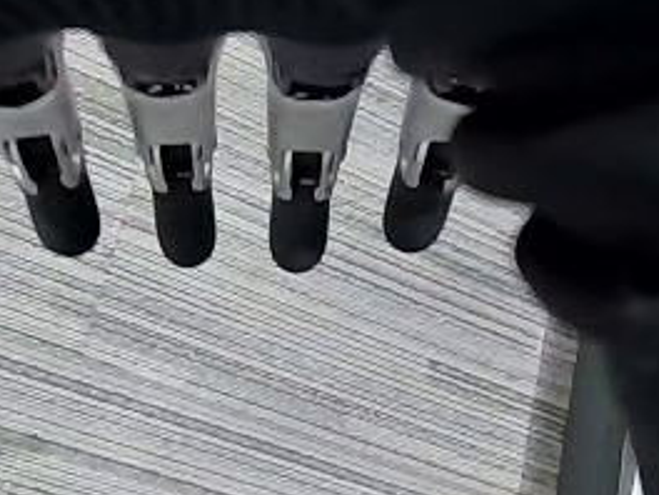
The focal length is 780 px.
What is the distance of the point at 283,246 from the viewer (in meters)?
0.20

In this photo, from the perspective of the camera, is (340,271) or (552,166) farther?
(340,271)

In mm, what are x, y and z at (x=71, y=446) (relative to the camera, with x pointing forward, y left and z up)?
(580, 201, -152)

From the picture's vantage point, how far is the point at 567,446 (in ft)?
2.44

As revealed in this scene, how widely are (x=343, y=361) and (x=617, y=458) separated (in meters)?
0.25

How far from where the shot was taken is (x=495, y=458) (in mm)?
731

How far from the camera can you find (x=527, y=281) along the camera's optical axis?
0.07 metres

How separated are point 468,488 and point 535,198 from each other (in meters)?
0.69

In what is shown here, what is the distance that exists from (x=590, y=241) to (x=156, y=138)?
123 millimetres

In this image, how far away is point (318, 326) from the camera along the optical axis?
2.314ft

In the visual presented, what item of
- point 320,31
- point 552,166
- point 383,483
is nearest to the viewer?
point 552,166

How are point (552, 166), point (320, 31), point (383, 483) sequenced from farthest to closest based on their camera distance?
point (383, 483) → point (320, 31) → point (552, 166)

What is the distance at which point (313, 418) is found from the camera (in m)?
0.67

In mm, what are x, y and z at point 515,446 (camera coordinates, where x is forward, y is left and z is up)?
(744, -182, -192)

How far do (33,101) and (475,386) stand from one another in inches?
26.35

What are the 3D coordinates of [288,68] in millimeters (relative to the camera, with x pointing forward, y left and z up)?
(126, 6, 26)

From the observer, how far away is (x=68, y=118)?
0.14 metres

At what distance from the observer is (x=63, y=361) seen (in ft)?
1.98

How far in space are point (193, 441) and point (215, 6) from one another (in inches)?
22.54

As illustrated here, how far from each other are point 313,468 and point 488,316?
9.71 inches

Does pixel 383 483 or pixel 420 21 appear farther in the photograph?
pixel 383 483

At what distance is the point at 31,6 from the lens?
0.281 ft
